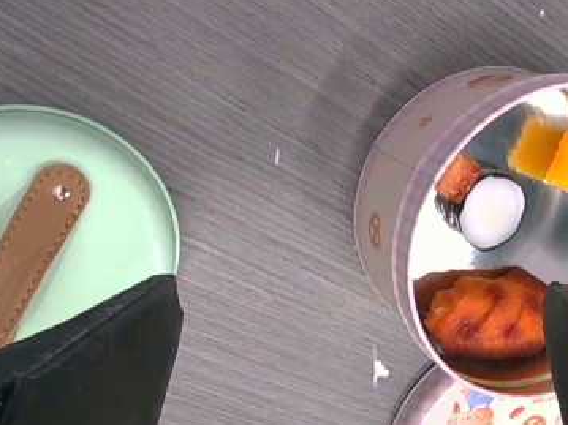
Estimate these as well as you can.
Q1. Estimate depth: the spot at (513, 144).
A1. ~10.7 in.

Q2. Using depth, how far is the spot at (155, 302) from the spot at (106, 409)?
A2. ~1.1 in.

Q3. How much further from the lens than the spot at (56, 342) is the spot at (439, 13)?
A3. ~6.3 in.

Q4. How far from the camera would you say the spot at (106, 409) is?
A4. ~4.4 in.

Q5. What depth would a depth sensor at the camera report for the spot at (155, 302)?
A5. ~5.3 in.

Q6. Length of the straight line joining the spot at (56, 342) and the spot at (516, 277)?
A6. ~9.2 in.

